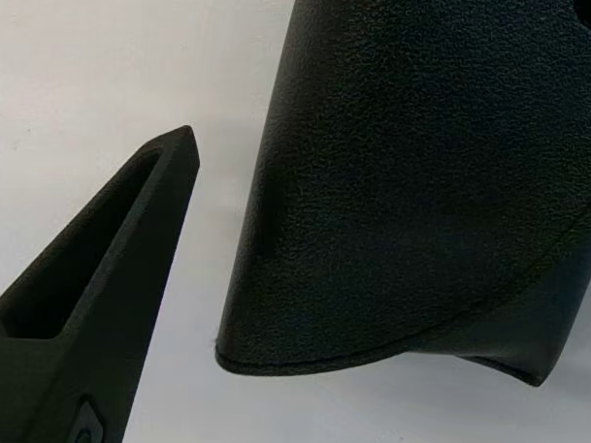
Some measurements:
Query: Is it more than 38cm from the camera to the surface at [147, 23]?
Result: no
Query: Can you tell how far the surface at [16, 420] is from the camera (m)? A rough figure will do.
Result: 0.07m
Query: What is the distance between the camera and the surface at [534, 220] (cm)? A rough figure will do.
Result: 11cm
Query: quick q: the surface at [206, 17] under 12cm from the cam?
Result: no
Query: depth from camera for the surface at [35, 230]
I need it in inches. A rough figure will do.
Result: 8in
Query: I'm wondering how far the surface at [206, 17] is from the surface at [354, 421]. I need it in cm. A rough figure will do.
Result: 12cm
